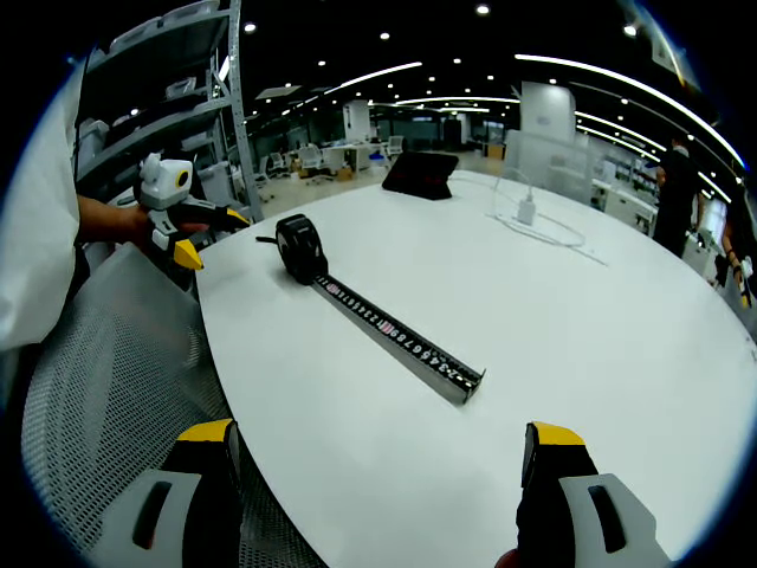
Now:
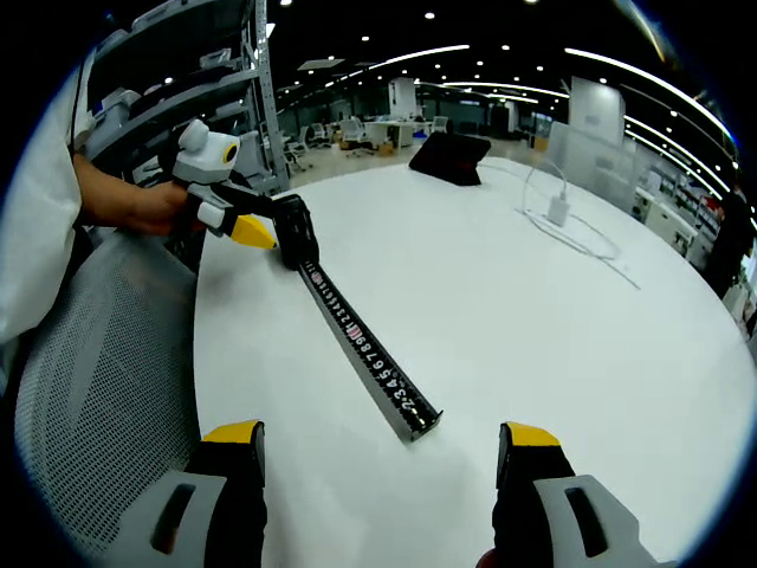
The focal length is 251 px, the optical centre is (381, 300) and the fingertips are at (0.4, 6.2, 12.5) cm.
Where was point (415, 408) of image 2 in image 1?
[460, 375]
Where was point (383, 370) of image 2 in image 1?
[423, 352]
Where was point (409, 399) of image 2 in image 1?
[453, 369]
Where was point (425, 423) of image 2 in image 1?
[471, 385]
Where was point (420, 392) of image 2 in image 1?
[461, 362]
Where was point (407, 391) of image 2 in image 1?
[449, 364]
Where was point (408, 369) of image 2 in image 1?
[441, 350]
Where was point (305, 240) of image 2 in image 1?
[314, 257]
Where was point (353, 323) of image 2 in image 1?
[382, 320]
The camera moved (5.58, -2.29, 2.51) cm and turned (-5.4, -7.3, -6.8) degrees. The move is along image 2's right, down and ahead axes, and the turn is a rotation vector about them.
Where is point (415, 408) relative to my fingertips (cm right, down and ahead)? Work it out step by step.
In image 1: (460, 375)
Lens distortion: small
Without the rotation = (460, 375) rotated by (5.4, 7.3, 6.8) degrees = (486, 364)
Disparity in x = 486 - 415 = 71 px
Pixels from centre = 486 - 381 = 105 px
Depth = (focal length * move right - pixels from centre * move ahead) / disparity = (251 * 5.58 - 105 * 2.51) / 71 = (1400.58 - 263.55) / 71 = 1137.03 / 71 = 16.0 cm
Right of the camera ~ 2.3 cm
Down from the camera ~ 7.4 cm
Offset = (right, down, depth) - fingertips = (2.3, 7.4, 16.0) - (0.4, 6.2, 12.5) = (1.9, 1.2, 3.5) cm
Between the fingers? no
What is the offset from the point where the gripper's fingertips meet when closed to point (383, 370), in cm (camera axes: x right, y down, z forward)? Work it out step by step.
In image 1: (423, 352)
Lens distortion: small
Without the rotation = (423, 352) rotated by (5.4, 7.3, 6.8) degrees = (451, 335)
Disparity in x = 451 - 383 = 68 px
Pixels from centre = 451 - 381 = 70 px
Depth = (focal length * move right - pixels from centre * move ahead) / disparity = (251 * 5.58 - 70 * 2.51) / 68 = (1400.58 - 175.7) / 68 = 1224.88 / 68 = 18.0 cm
Right of the camera ~ 0.1 cm
Down from the camera ~ 5.2 cm
Offset = (right, down, depth) - fingertips = (0.1, 5.2, 18.0) - (0.4, 6.2, 12.5) = (-0.3, -1.0, 5.5) cm
Between the fingers? no
